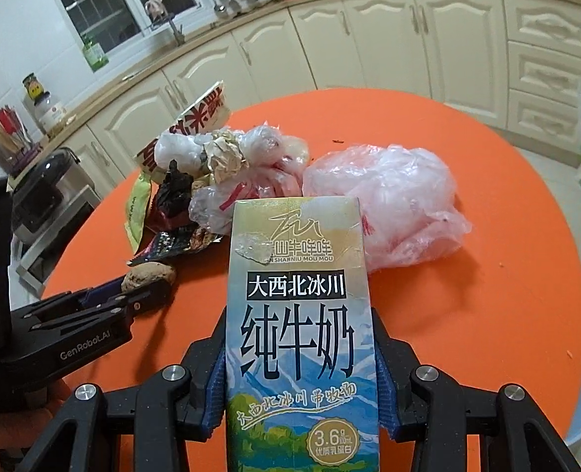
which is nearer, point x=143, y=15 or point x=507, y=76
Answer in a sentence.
Point x=507, y=76 is closer.

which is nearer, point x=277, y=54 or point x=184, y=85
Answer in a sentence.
Point x=184, y=85 is closer.

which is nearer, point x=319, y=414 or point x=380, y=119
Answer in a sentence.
Point x=319, y=414 is closer.

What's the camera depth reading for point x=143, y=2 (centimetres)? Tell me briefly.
139 cm.

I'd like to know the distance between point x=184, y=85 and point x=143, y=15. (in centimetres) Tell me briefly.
Close to 85 cm.

